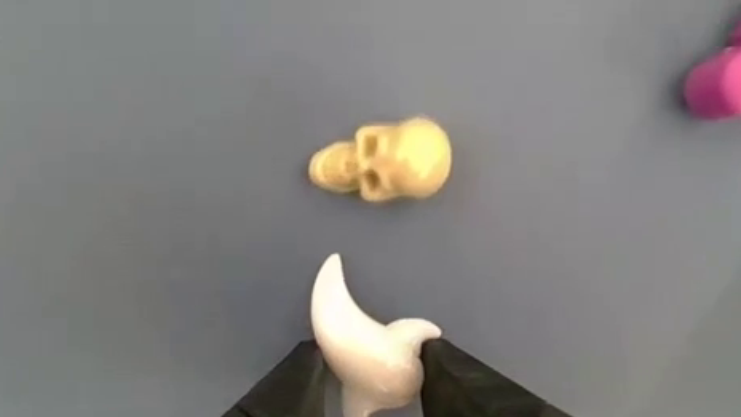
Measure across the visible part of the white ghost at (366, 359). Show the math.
Actual size ~ 2.6 cm
Opposite edges: (310, 318), (416, 395)
Size in pixels = sqrt((416 - 310)**2 + (395 - 318)**2) = 131 px
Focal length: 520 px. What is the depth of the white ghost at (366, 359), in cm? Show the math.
Distance = focal length * actual size / size in pixels = 520 * 2.6 / 131 = 10.3 cm
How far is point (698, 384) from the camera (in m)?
0.12
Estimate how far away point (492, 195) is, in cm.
10.3
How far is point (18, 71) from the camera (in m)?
0.09
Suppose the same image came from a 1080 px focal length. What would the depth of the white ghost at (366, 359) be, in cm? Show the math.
Distance = focal length * actual size / size in pixels = 1080 * 2.6 / 131 = 21.4 cm
